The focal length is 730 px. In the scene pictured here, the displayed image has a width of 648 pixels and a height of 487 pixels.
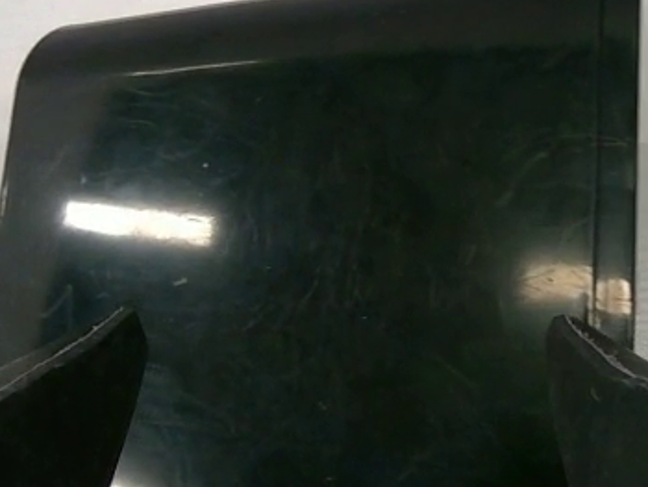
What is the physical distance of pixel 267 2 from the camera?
0.688ft

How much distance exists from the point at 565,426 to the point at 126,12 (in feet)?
1.406

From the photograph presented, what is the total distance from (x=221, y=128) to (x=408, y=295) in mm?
71

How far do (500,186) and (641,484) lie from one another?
79 mm

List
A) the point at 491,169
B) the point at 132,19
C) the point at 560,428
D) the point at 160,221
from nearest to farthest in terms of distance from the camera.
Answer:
the point at 560,428, the point at 491,169, the point at 160,221, the point at 132,19

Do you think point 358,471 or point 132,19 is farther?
point 132,19

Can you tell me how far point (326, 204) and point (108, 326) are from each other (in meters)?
0.064

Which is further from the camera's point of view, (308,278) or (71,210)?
(71,210)

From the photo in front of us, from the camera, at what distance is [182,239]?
0.197 m

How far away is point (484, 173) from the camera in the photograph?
0.162 metres

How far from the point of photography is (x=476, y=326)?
0.157 metres

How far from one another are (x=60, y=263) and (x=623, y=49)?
16.2 centimetres

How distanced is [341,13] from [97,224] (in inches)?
3.57

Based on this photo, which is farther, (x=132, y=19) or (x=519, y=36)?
(x=132, y=19)

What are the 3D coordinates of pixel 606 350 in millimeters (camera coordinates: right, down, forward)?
(47, 18, 118)

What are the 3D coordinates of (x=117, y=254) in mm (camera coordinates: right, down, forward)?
(-57, 3, 206)

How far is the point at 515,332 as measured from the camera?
153mm

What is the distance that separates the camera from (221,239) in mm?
191

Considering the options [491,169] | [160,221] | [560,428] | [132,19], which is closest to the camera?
[560,428]

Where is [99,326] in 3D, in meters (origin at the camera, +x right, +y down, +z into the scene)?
(-0.041, 0.015, 0.135)

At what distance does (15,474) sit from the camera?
0.099 metres

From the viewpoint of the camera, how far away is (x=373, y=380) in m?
0.166

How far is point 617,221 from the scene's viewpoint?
0.146m
